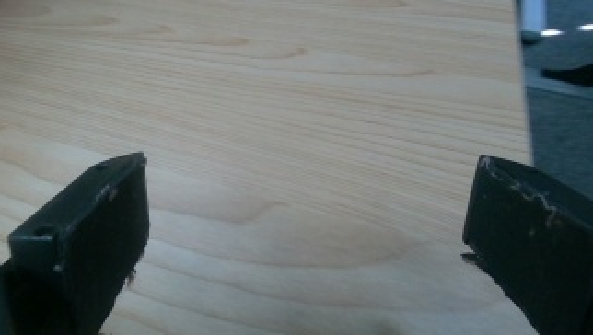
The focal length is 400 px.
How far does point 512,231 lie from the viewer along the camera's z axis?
8.5cm

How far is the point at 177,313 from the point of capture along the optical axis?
124mm

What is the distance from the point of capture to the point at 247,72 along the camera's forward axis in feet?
0.648

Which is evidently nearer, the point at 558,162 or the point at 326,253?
the point at 326,253

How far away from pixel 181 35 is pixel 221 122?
7.4 cm

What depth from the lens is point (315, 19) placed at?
0.227 m

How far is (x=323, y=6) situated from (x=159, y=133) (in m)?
0.128

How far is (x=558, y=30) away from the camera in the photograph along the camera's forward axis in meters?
1.216

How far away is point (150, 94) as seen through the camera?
0.613 feet

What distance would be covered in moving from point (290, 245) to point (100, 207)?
0.261ft

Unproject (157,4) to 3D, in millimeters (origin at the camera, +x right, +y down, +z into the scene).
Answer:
(-85, -100, 237)

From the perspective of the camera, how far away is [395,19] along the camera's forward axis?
0.750 ft

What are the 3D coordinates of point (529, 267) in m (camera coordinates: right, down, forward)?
(0.045, 0.019, 0.081)

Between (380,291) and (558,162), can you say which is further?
(558,162)

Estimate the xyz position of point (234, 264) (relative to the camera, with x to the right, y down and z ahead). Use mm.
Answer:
(-21, 33, 135)

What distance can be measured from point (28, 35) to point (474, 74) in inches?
9.52

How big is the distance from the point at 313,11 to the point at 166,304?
17.9cm

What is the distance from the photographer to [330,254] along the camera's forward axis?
138mm

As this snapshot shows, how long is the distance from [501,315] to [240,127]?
0.117m

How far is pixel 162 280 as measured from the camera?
0.428ft

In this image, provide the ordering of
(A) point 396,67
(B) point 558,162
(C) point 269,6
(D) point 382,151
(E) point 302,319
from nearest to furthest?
(E) point 302,319
(D) point 382,151
(A) point 396,67
(C) point 269,6
(B) point 558,162

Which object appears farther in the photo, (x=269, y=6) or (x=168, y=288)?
(x=269, y=6)

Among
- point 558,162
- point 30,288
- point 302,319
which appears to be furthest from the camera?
point 558,162
